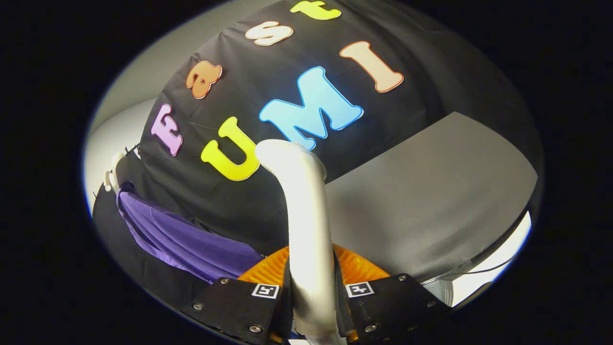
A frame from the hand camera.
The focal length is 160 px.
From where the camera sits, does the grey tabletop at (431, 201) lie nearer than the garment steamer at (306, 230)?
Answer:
No
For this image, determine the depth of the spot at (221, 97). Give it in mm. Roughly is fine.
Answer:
537mm
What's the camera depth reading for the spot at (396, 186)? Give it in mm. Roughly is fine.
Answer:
268mm
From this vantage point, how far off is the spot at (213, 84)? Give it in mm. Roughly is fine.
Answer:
493mm
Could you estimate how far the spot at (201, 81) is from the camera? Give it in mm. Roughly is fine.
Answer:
473mm
